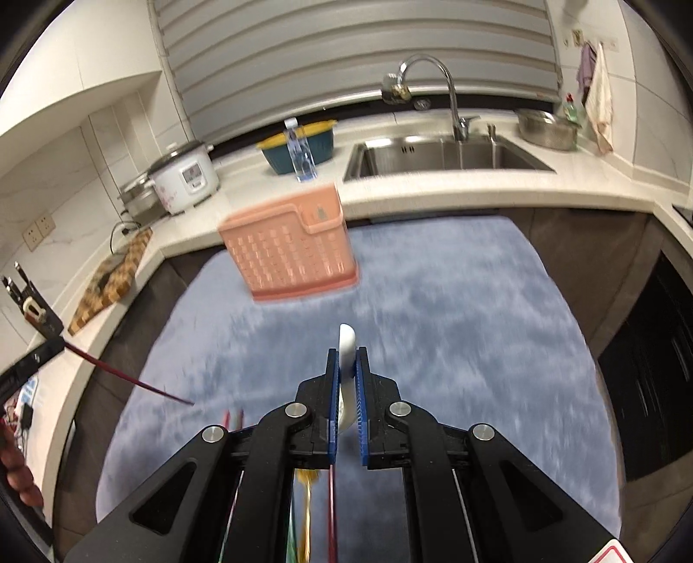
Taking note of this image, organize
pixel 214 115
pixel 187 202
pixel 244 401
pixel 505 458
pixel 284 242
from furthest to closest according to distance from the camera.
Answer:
pixel 214 115 > pixel 187 202 > pixel 284 242 > pixel 244 401 > pixel 505 458

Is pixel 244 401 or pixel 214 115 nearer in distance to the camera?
pixel 244 401

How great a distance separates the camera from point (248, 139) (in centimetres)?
102.0

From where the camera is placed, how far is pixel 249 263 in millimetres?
395

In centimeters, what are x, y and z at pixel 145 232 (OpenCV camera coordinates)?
(-72.4, -21.0, 73.9)

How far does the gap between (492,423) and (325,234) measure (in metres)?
0.31

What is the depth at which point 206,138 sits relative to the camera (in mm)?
970

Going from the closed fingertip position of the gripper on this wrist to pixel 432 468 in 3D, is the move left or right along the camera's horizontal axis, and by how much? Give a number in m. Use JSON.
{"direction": "right", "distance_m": 0.018}

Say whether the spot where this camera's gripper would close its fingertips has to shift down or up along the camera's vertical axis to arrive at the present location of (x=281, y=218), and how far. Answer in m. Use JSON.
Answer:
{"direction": "up", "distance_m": 0.134}

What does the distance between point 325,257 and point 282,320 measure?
0.11 m

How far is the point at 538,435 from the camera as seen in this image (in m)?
0.18

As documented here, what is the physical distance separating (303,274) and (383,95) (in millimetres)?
649

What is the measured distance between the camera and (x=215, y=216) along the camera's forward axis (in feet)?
2.21

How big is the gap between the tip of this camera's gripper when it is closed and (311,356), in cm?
21.2

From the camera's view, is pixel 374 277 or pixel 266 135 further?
pixel 266 135

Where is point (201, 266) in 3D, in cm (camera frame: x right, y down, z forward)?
(-42.9, -7.2, 69.8)

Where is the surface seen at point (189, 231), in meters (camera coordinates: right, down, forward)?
(-0.449, -0.168, 0.653)

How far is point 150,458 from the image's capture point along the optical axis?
0.24 meters

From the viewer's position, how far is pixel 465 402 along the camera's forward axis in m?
0.24

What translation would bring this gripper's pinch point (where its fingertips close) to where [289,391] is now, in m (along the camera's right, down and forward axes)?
(-0.070, 0.082, 0.167)

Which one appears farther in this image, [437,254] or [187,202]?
[187,202]

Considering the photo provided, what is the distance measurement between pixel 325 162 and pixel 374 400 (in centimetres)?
84.2

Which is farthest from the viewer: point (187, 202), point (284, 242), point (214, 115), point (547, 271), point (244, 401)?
point (214, 115)

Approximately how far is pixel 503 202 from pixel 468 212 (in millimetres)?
85

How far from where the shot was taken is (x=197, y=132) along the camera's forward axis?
94.4cm

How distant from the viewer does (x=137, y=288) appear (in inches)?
22.14

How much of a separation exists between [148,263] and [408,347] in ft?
2.37
